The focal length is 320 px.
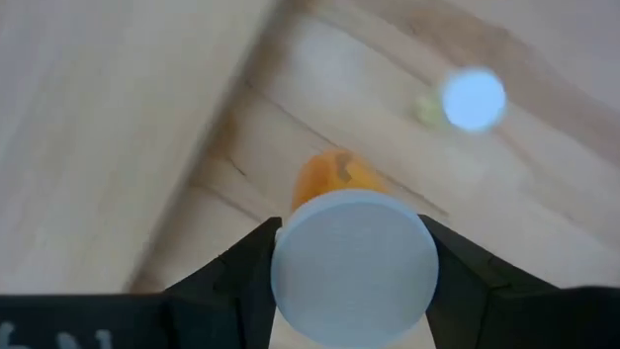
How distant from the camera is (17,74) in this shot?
163 millimetres

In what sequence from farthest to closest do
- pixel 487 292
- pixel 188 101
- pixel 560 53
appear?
pixel 560 53
pixel 188 101
pixel 487 292

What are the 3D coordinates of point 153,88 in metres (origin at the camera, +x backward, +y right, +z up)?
(-0.160, -0.078, 0.043)

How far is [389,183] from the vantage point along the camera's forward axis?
0.204 meters

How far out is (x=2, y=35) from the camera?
0.526 feet

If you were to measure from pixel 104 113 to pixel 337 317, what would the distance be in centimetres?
15.5

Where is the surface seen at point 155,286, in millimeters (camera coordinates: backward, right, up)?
(-226, -110, -80)

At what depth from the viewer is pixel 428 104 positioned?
0.195 m

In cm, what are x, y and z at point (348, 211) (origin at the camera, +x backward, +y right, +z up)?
(-7.7, 0.9, -0.9)

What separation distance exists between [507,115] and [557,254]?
96 mm

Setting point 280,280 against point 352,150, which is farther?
point 352,150

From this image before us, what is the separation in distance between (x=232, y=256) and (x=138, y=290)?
0.643ft

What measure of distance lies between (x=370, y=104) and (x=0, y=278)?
236 mm

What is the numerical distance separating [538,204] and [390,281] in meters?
0.173

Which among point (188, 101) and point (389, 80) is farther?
point (389, 80)

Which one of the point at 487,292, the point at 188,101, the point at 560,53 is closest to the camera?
the point at 487,292

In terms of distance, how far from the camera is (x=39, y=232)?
0.175 metres

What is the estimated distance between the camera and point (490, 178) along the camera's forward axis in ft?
0.653

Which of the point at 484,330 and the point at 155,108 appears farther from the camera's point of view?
the point at 155,108

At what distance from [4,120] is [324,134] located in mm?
173

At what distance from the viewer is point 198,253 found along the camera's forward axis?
0.220 metres

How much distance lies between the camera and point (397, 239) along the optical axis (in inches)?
3.05

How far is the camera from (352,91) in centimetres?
19.6
